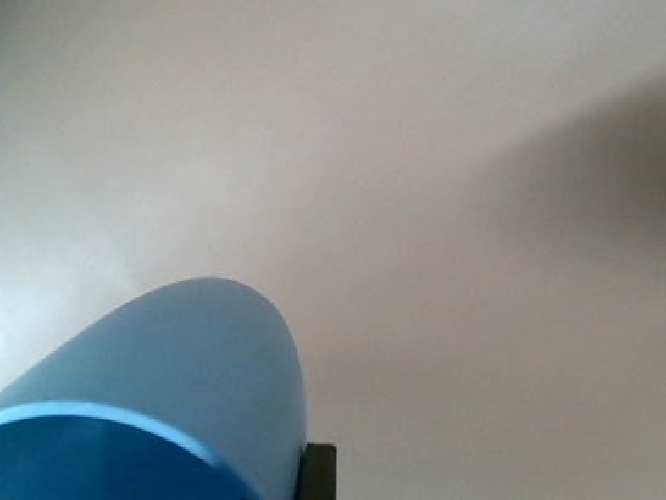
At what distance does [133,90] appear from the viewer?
19.13 inches

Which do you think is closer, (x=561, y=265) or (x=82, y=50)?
(x=561, y=265)

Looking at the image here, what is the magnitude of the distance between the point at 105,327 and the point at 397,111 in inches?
9.67

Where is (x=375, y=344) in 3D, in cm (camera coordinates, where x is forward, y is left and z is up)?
(45.4, -2.9, -6.6)

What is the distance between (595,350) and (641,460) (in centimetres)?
7.4

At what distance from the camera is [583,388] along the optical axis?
36.6cm

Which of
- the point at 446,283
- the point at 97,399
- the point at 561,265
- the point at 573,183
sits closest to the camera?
the point at 97,399

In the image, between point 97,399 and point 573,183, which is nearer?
point 97,399

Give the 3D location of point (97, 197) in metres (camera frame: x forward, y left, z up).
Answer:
(0.585, 0.209, 0.047)

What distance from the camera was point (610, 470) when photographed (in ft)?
1.251

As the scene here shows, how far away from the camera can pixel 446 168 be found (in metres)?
0.355

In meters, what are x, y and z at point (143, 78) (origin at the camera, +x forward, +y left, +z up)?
(0.473, 0.137, 0.123)

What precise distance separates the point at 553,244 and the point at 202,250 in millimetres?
288

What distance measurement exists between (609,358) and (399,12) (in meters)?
0.212

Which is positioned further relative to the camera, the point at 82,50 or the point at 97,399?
the point at 82,50

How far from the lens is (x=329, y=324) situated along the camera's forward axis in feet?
1.553

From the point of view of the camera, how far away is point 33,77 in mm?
559

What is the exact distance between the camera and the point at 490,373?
1.323 ft

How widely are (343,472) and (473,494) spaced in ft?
0.414

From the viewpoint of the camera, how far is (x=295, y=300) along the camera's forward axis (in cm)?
48.4

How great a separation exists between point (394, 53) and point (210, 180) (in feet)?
0.623

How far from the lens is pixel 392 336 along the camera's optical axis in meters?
0.441

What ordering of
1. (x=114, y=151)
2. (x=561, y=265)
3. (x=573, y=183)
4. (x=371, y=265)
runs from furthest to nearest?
(x=114, y=151) > (x=371, y=265) > (x=561, y=265) > (x=573, y=183)
